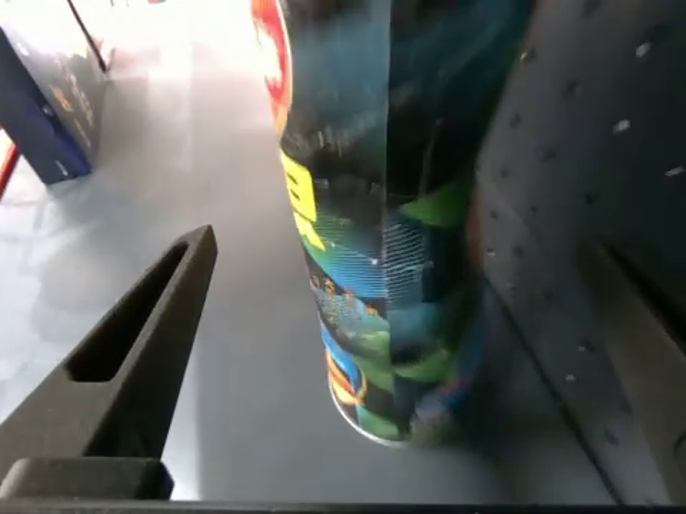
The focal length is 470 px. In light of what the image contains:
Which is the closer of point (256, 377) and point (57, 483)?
point (57, 483)

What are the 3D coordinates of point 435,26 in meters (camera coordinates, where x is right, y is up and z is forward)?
(0.014, 0.036, 0.072)

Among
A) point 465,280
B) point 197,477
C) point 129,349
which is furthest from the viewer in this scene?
point 197,477

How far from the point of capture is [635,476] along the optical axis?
0.16m

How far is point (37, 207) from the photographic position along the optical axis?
32.5 centimetres

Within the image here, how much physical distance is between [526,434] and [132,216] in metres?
0.26

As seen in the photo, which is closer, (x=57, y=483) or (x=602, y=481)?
(x=57, y=483)

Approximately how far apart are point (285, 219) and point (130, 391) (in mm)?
218

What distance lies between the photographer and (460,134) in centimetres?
9.0

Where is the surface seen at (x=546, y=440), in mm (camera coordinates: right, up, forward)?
(83, -75, 186)

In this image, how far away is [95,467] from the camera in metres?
0.06

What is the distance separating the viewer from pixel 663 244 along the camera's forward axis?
126mm

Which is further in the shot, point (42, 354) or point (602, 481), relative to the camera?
point (42, 354)

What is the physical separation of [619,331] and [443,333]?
4.9 cm

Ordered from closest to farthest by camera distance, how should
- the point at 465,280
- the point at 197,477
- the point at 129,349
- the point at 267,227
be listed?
the point at 129,349 < the point at 465,280 < the point at 197,477 < the point at 267,227

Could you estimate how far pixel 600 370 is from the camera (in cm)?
16.5

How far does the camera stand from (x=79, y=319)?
0.830 ft

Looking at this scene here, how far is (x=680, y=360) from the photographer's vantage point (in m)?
0.08

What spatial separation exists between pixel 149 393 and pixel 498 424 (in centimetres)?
15.4

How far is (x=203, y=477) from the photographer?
7.52 inches

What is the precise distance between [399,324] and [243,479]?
0.11 m

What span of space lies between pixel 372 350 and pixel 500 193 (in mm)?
114

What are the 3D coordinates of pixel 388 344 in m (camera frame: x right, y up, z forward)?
(0.013, -0.026, 0.135)
